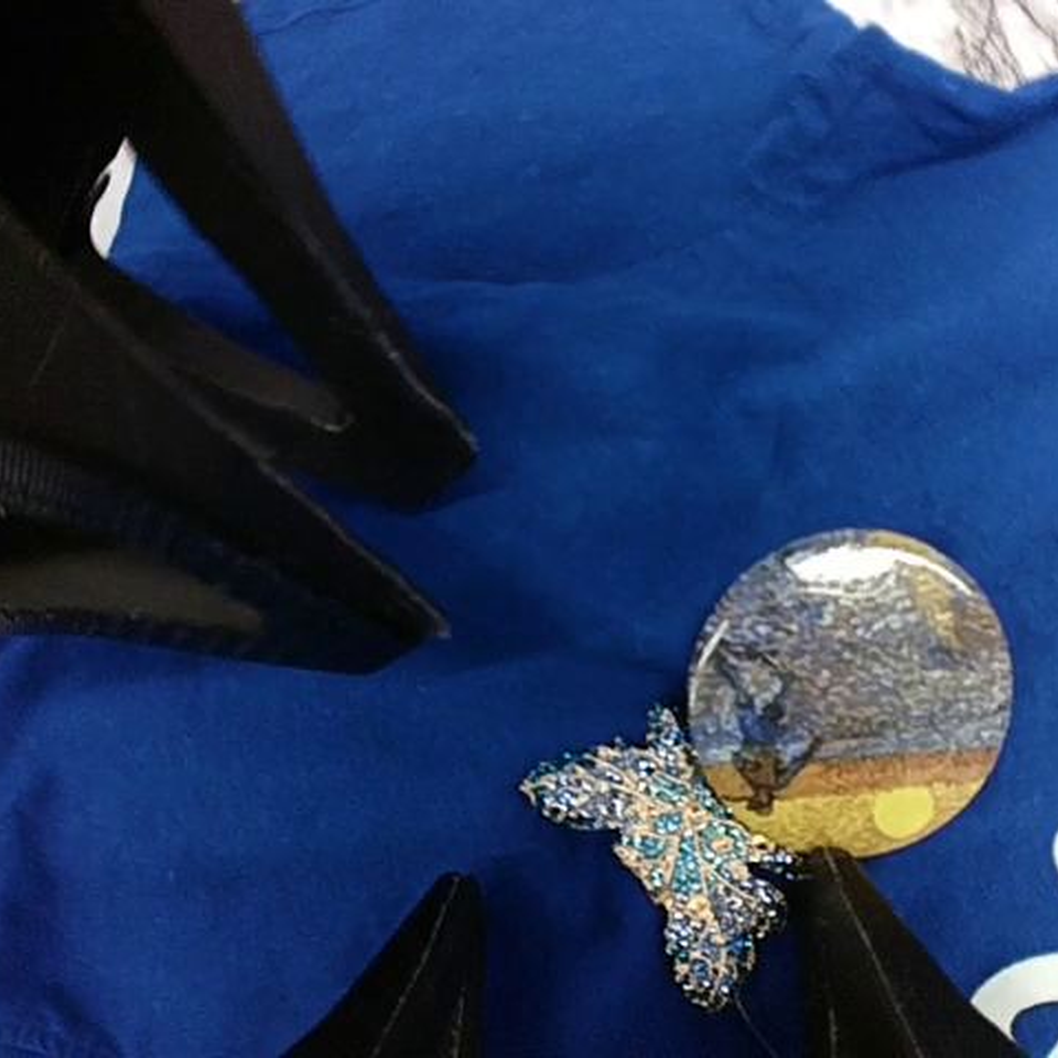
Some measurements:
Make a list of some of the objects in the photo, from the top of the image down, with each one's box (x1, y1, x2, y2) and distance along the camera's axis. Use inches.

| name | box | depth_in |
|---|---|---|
| round painted button badge | [690, 531, 1012, 857] | 3.7 |
| jeweled butterfly brooch | [520, 705, 798, 1010] | 3.7 |

